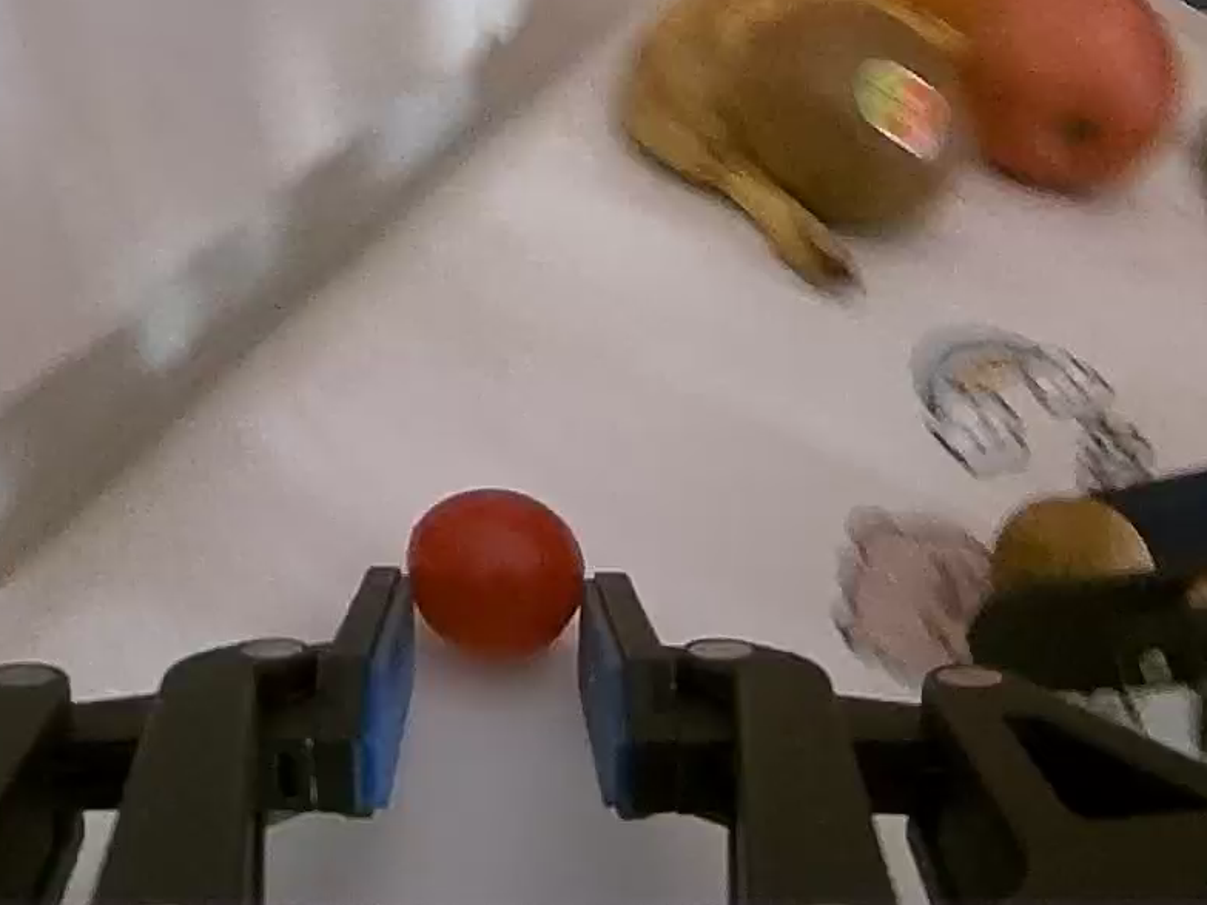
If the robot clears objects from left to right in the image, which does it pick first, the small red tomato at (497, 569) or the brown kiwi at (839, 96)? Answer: The small red tomato
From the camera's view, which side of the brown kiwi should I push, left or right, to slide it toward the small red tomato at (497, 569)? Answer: Right
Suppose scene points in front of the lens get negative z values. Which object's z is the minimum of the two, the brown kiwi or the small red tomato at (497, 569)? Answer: The brown kiwi
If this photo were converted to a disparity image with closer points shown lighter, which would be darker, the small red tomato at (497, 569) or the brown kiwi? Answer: The brown kiwi
